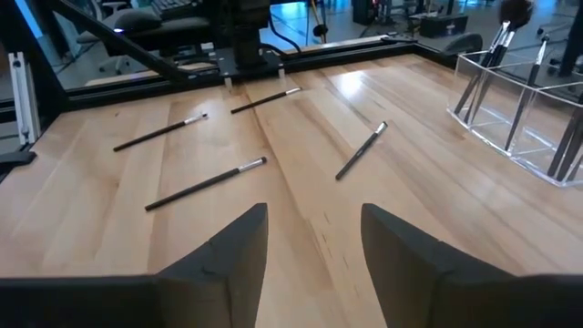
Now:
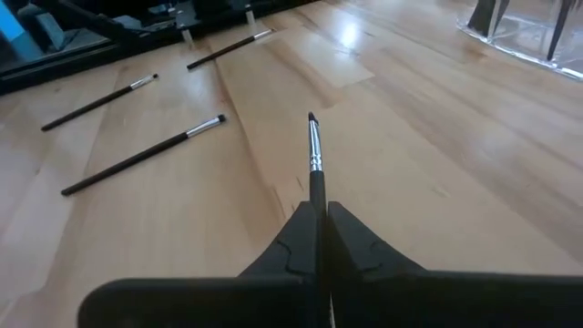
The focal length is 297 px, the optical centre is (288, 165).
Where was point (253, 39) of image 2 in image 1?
[285, 94]
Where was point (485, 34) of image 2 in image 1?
[466, 120]
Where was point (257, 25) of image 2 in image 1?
[287, 80]
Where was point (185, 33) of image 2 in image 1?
[227, 80]
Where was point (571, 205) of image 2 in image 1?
[504, 253]
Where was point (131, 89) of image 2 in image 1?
[184, 124]
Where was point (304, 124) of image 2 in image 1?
[329, 173]
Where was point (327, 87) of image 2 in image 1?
[346, 147]
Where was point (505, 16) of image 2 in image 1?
[481, 108]
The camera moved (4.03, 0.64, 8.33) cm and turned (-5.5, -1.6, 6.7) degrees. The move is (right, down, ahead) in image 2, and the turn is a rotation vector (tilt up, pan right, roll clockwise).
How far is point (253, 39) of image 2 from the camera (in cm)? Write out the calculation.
Match in image 1: (285, 94)
Lens distortion: small
Corrected for the turn = (285, 94) rotated by (5.5, 1.6, -6.7) degrees = (283, 64)
Disparity in x = 283 - 253 = 30 px
Pixels from centre = 283 - 288 = -5 px
Depth = (focal length × move right - pixels from centre × move ahead) / disparity = (297 × 4.03 - (-5) × 8.33) / 30 = (1196.91 - (-41.65)) / 30 = 1238.56 / 30 = 41.3 cm
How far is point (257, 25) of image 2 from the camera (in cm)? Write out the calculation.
Match in image 1: (287, 80)
Lens distortion: small
Corrected for the turn = (287, 80) rotated by (5.5, 1.6, -6.7) degrees = (283, 49)
Disparity in x = 283 - 257 = 26 px
Pixels from centre = 283 - 288 = -5 px
Depth = (focal length × move right - pixels from centre × move ahead) / disparity = (297 × 4.03 - (-5) × 8.33) / 26 = (1196.91 - (-41.65)) / 26 = 1238.56 / 26 = 47.6 cm
